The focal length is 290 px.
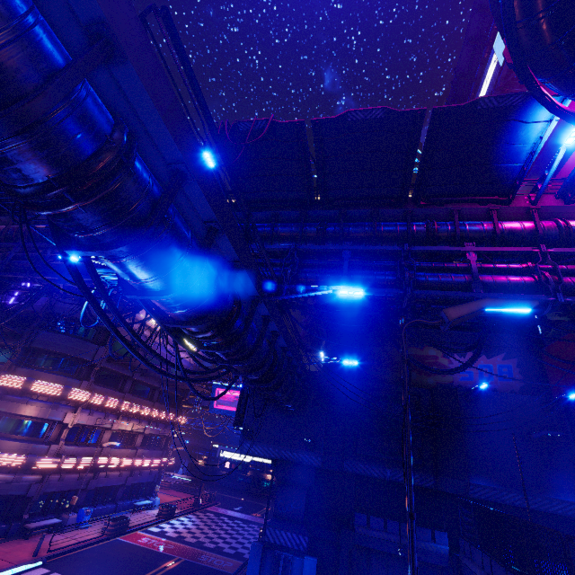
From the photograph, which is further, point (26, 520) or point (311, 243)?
point (26, 520)

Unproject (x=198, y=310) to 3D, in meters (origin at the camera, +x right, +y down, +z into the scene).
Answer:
(-2.18, 0.56, 7.00)

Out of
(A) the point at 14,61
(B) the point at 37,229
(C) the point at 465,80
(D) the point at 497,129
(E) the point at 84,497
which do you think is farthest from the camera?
(C) the point at 465,80

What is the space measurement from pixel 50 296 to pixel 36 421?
11.8 meters

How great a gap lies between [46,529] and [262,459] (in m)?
16.3

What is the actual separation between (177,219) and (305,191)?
9.70 metres

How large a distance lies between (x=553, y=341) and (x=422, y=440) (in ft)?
36.9

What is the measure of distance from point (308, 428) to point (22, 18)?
21.5 metres

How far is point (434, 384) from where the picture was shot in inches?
867

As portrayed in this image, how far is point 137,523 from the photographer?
1025 inches

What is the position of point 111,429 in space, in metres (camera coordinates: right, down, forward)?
(-16.54, 13.41, 27.08)

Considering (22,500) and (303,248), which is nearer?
(303,248)

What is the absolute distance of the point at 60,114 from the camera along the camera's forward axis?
11.1 feet

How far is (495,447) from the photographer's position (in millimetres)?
17469

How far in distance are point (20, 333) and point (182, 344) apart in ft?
78.3

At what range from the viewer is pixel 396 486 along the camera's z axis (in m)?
17.8

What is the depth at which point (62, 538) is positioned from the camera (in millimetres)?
20281

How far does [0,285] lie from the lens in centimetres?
1767

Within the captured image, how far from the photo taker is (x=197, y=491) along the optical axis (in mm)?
45781

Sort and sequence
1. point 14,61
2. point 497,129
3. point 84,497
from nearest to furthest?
point 14,61
point 497,129
point 84,497

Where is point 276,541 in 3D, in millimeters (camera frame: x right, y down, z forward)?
(-692, 15629, 17703)

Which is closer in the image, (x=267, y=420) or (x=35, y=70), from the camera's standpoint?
(x=35, y=70)

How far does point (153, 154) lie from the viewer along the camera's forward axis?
17.1ft
